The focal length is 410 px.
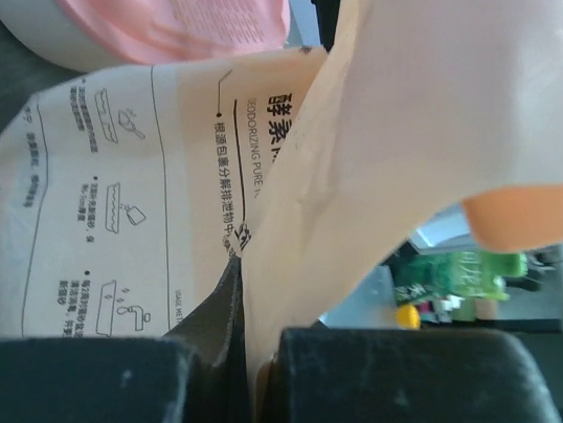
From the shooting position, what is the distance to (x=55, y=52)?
24.3 cm

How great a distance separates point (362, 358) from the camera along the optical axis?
0.03m

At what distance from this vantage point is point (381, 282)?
3.055 feet

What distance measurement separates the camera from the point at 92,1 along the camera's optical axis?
202 mm

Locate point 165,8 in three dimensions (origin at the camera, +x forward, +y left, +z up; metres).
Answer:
(0.242, 0.069, 0.121)

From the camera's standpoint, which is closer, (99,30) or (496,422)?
(496,422)

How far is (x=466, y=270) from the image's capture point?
95.4 cm

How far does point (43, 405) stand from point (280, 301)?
0.230 feet

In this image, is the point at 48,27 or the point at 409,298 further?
the point at 409,298

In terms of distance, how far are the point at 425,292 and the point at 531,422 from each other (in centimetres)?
102.5

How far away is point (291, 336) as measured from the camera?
0.115ft

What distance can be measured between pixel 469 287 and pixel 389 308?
0.18m

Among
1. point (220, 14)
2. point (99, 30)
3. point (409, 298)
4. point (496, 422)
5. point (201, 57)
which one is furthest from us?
point (409, 298)

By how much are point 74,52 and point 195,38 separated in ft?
0.24

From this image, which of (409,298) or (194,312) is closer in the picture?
(194,312)

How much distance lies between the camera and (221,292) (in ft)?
0.34

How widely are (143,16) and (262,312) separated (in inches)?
7.73

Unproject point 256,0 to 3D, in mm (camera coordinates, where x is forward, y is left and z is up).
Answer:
(359, 22, 185)

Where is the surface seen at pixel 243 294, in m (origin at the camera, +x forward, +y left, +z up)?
(0.105, 0.010, -0.021)

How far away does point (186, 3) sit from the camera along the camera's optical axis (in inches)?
10.47

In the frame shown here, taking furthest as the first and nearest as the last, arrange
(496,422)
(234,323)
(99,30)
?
1. (99,30)
2. (234,323)
3. (496,422)

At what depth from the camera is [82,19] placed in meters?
0.20
